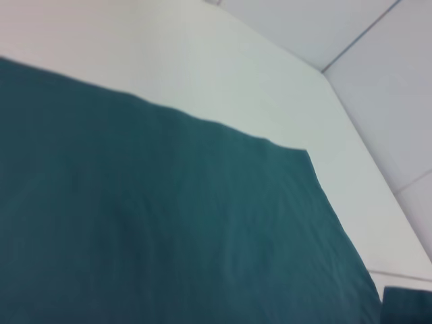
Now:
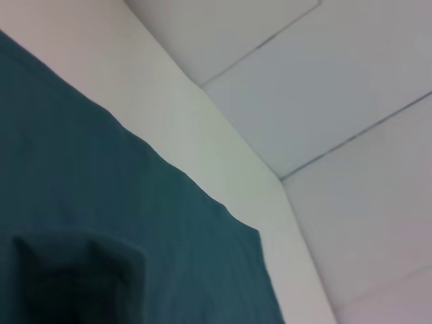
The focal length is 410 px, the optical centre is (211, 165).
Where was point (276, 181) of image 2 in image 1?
[318, 75]
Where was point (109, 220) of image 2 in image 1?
[161, 208]
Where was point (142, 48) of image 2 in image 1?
out of view
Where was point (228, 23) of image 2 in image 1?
out of view
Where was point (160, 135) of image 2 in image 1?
[186, 89]
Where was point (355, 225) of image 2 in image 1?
[408, 106]
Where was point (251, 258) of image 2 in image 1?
[303, 180]
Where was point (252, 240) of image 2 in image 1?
[302, 162]
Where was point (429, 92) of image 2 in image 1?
out of view
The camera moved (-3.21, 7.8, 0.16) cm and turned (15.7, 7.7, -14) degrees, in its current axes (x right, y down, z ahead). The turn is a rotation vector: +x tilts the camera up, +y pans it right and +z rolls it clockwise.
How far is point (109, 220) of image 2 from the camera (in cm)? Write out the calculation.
Match in image 1: (161, 208)
Lens distortion: small
Corrected for the turn = (161, 208) rotated by (-15.7, -7.7, 14) degrees = (74, 308)
Parallax in y = 308 − 220 = 88 px
Pixels from centre = 308 − 165 = 143 px
Depth = (focal length × move down − pixels from centre × move ahead) ÷ parallax = (410 × 7.8 − 143 × 0.16) ÷ 88 = (3198 − 22.88) ÷ 88 = 3175.12 ÷ 88 = 36.1 cm
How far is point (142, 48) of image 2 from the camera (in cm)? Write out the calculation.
Match in image 1: out of view, so can't triangulate
Estimated depth ≈ 69.9 cm
